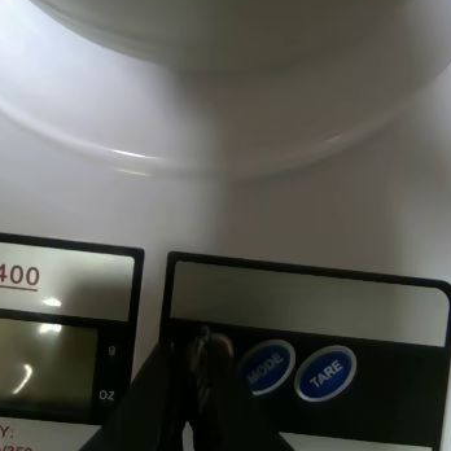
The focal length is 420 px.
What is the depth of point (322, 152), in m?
0.094
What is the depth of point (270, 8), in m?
0.080
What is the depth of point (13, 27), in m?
0.086
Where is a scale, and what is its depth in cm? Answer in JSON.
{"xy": [78, 210], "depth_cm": 9.5}
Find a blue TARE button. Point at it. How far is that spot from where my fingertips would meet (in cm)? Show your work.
Where the fingertips would meet: pixel (186, 366), depth ≈ 9.5 cm
Blue TARE button: pixel (329, 367), depth ≈ 9.7 cm
Ahead = object depth − fingertip depth = 9.7 − 9.5 = 0.2 cm
Right of the fingertips ≈ 3.3 cm
Down from the fingertips ≈ 0.1 cm
Total distance = √(ahead² + right² + down²) = √(0.2² + 3.3² + 0.1²) = 3.3 cm
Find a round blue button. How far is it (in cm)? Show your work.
Location: (268, 360)
Edge pixels: (251, 348), (283, 380)
Apparent size = √((283 − 251)² + (380 − 348)²) = 45 px
Actual size ≈ 1.1 cm
Depth = focal length × actual size ÷ apparent size = 420 × 1.1 ÷ 45 = 10.3 cm
